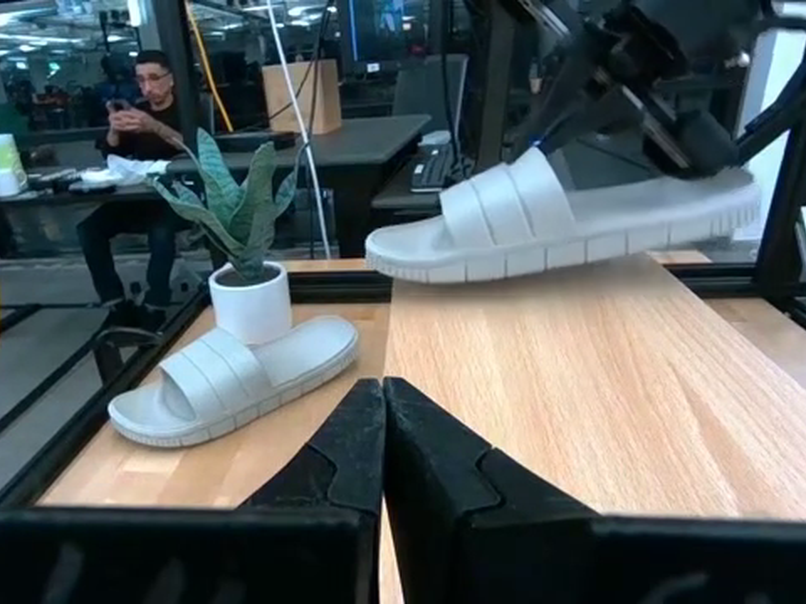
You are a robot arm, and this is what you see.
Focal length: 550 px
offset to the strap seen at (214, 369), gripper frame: left: 4.7 inches, down: 6.7 inches, forward: 14.0 inches
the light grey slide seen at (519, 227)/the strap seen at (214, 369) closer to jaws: light grey slide
